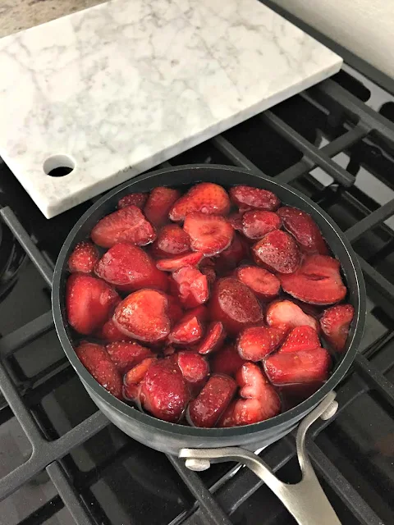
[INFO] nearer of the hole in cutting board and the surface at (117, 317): The surface at (117, 317)
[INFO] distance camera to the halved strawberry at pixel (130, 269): 49.6 centimeters
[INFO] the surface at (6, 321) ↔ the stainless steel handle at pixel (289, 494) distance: 22.4 centimeters
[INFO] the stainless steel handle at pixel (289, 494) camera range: 42.2 centimeters
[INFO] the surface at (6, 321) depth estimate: 53.7 centimeters
